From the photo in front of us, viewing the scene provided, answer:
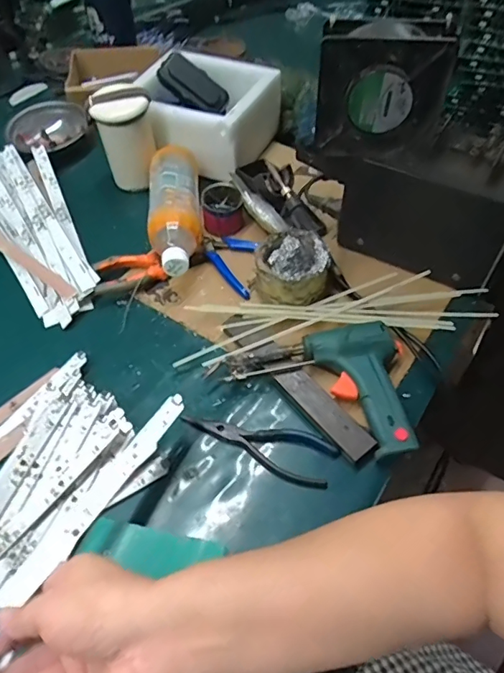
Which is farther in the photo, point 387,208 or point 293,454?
point 387,208

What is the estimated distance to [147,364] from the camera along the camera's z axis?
55.4 centimetres

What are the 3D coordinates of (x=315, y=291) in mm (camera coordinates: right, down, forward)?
(72, -51, 568)

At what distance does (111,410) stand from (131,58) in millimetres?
693

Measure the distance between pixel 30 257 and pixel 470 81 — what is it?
0.62 meters

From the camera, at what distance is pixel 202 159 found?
687 mm

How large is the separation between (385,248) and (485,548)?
1.265 ft

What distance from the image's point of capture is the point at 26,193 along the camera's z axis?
2.164 ft

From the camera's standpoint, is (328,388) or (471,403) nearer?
(328,388)

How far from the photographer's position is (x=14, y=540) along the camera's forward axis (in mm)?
421

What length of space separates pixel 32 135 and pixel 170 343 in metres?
0.47

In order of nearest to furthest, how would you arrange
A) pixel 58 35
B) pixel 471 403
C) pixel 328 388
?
pixel 328 388 < pixel 58 35 < pixel 471 403

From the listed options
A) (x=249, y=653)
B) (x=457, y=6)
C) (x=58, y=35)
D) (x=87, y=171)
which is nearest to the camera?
(x=249, y=653)

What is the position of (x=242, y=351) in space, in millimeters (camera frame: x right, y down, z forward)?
(-10, 16, 532)

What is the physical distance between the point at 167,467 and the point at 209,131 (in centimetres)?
43.3

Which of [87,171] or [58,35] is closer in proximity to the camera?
[87,171]

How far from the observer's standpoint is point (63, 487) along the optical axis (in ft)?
1.44

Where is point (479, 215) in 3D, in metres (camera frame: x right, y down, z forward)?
(0.229, -0.122, 0.501)

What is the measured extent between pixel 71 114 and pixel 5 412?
1.662ft

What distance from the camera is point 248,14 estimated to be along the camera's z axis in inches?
42.43

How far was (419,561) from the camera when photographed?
11.54 inches

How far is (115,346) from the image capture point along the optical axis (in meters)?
0.57

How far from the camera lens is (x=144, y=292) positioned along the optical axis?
61.0cm
